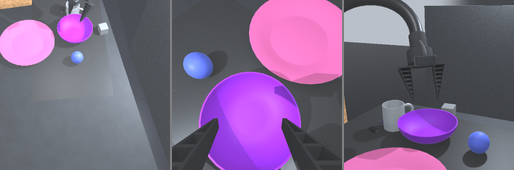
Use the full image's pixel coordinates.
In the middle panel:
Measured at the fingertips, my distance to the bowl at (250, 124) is 11.3 cm.
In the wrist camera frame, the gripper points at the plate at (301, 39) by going up.
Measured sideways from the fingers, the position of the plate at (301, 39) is 13.7 cm right.
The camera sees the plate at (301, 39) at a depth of 25.3 cm.
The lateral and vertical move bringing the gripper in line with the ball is 10.1 cm left and 5.1 cm up.
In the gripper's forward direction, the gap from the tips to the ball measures 11.1 cm.
